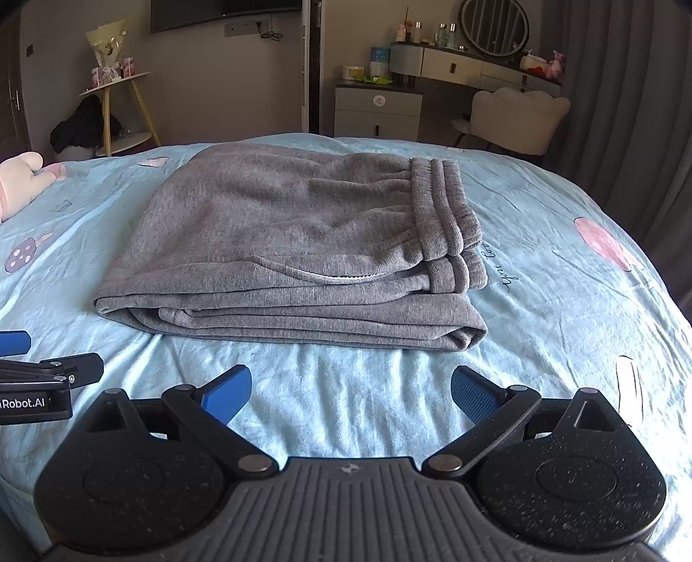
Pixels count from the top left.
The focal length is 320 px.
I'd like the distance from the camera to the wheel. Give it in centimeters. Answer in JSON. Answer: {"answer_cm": null}
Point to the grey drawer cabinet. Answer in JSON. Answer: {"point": [378, 107]}
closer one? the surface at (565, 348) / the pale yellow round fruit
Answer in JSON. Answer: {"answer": null}
